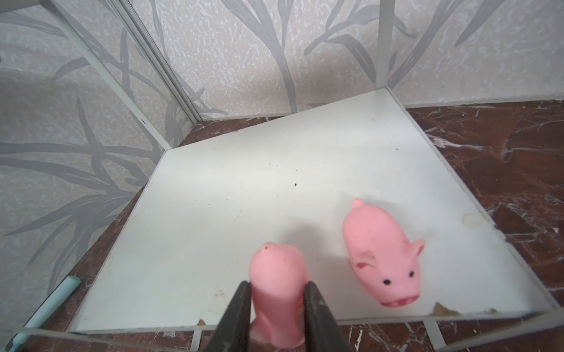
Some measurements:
Q1. How far off is the pink pig at pixel (x=382, y=253) from the fingertips in each gripper direction? Roughly is fine.
A1. right 5 centimeters, then up 2 centimeters, then forward 1 centimeter

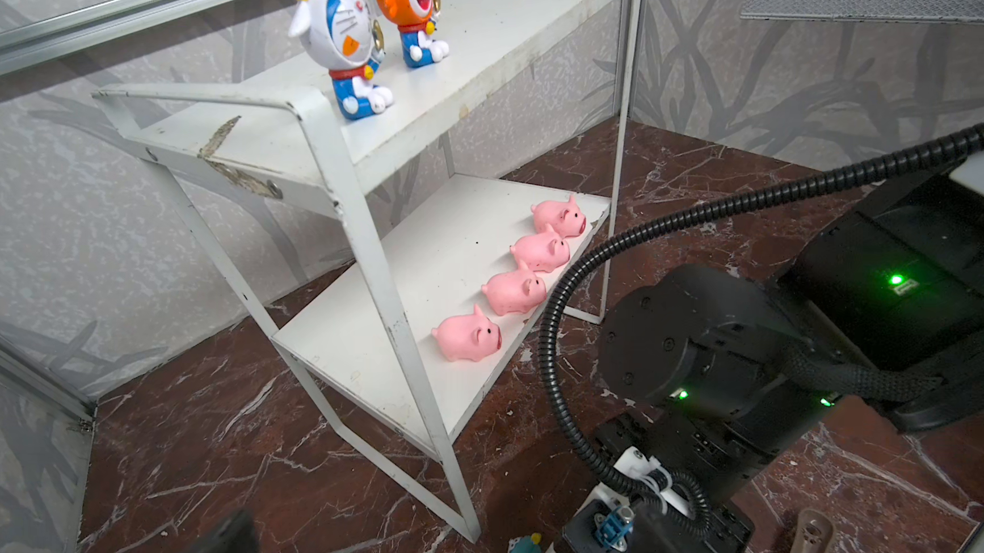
Q2. How far off is the white-hooded figurine from the fingertips in each gripper direction? Roughly is fine.
A2. left 4 centimeters, then up 11 centimeters, then forward 10 centimeters

